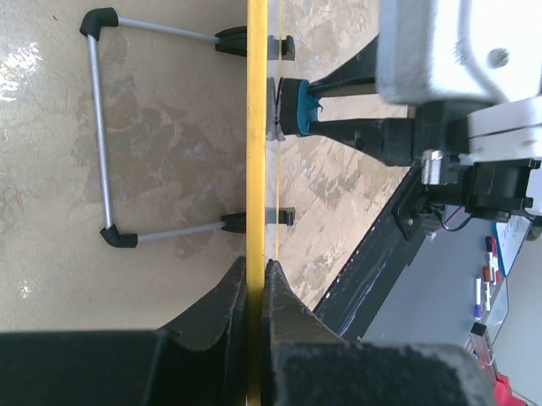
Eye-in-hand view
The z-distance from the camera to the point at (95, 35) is 22 centimeters.
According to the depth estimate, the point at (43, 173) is 22 centimeters from the camera.
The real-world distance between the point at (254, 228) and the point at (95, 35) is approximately 20 centimeters.
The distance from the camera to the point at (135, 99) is 25 centimeters.
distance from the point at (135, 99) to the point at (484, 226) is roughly 77 centimeters
